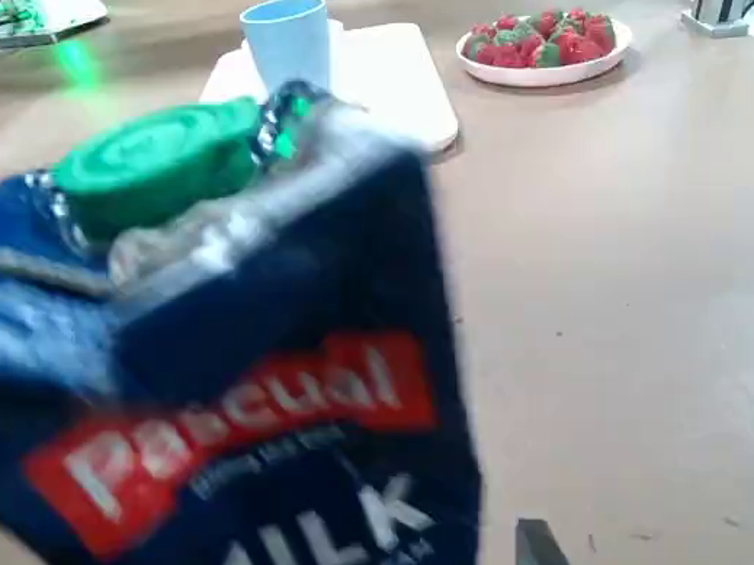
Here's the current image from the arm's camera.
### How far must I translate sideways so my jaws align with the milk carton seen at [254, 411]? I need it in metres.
0.009 m to the left

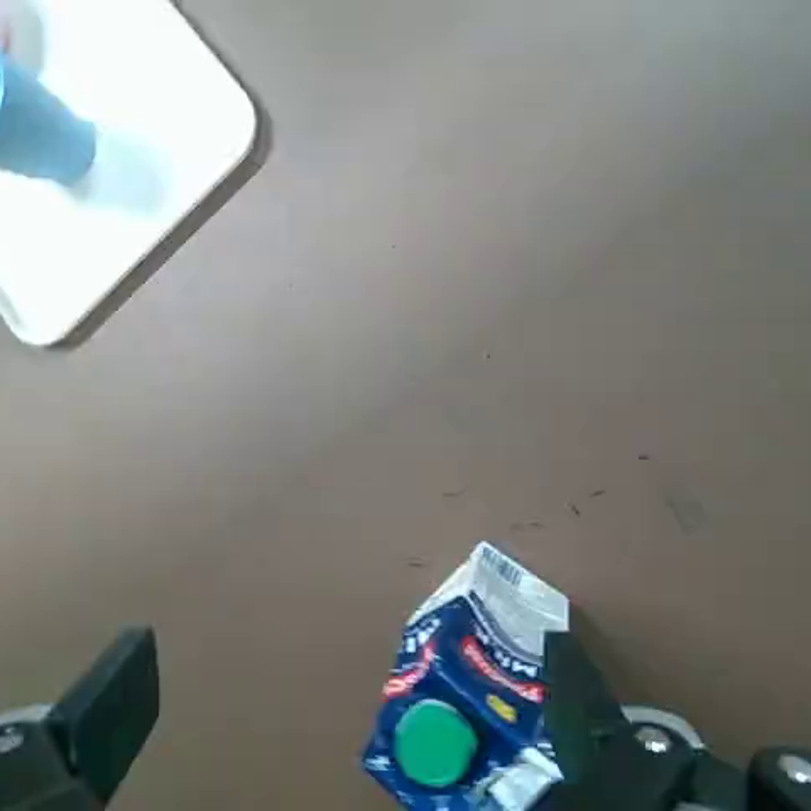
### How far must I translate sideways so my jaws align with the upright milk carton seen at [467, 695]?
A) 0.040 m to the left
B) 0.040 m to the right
B)

